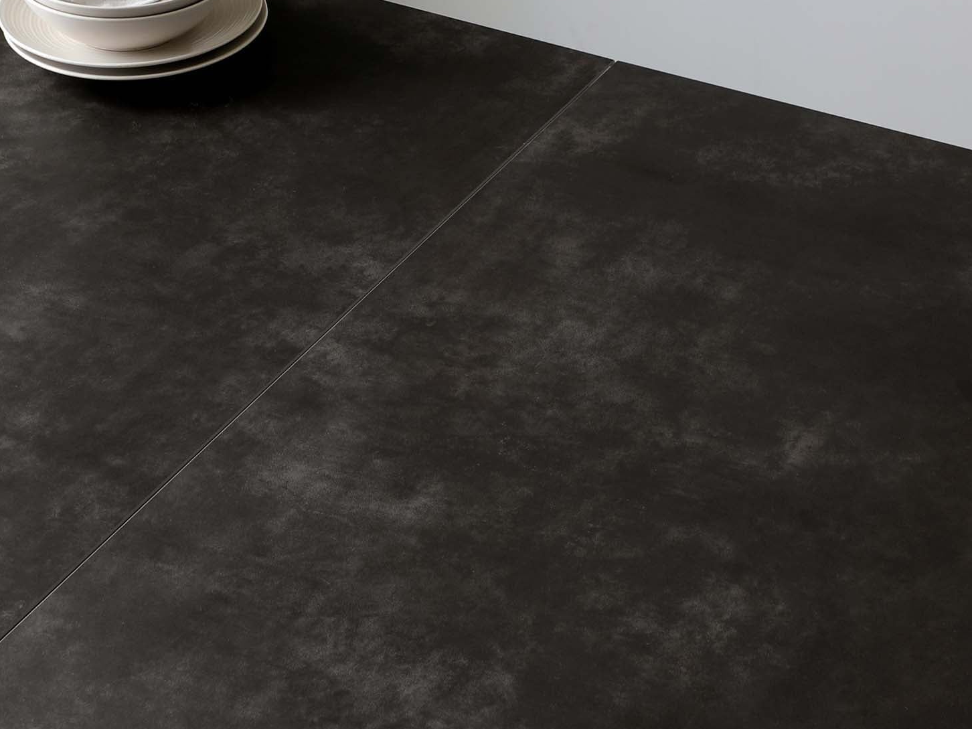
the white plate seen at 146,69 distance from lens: 2.54 m
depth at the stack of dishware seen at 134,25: 2.50 m
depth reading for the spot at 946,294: 2.29 m
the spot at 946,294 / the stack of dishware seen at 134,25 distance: 0.83 m
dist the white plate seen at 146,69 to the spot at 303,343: 0.45 m
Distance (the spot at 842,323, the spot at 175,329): 0.59 m
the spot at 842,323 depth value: 2.26 m
